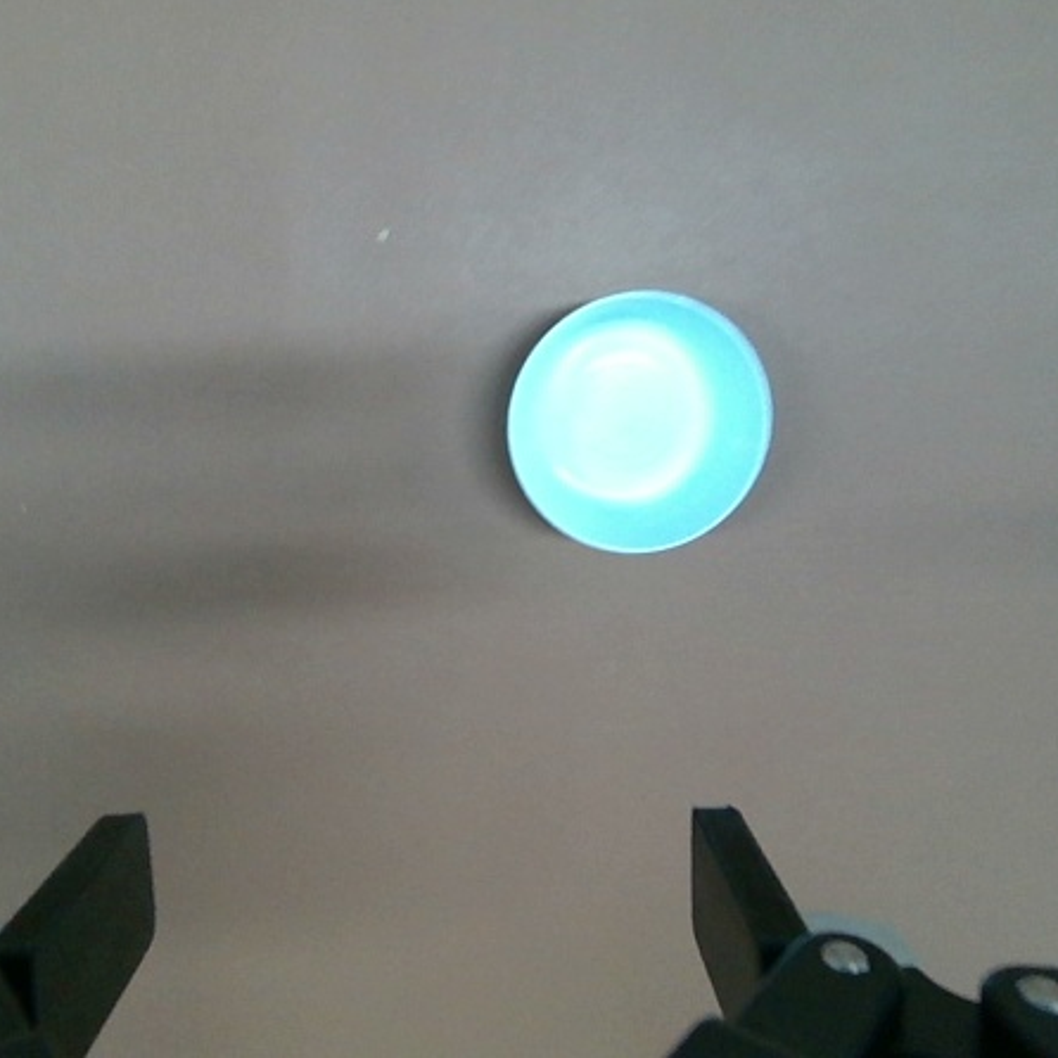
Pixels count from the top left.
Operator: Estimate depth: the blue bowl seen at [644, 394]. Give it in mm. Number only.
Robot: 448
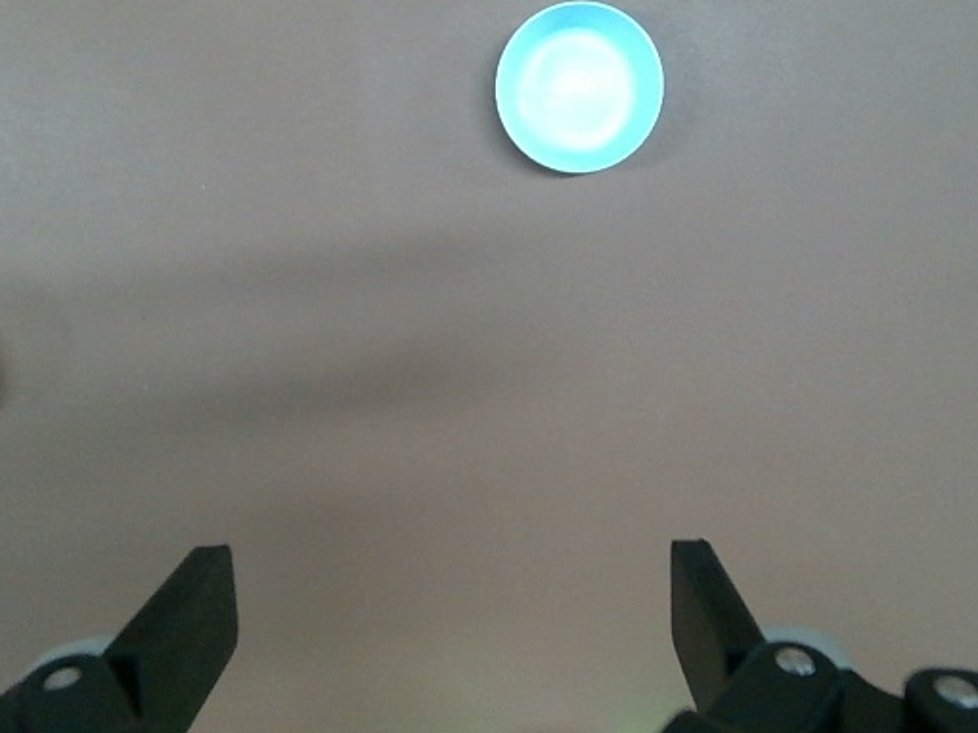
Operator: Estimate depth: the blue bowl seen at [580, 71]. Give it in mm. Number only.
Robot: 558
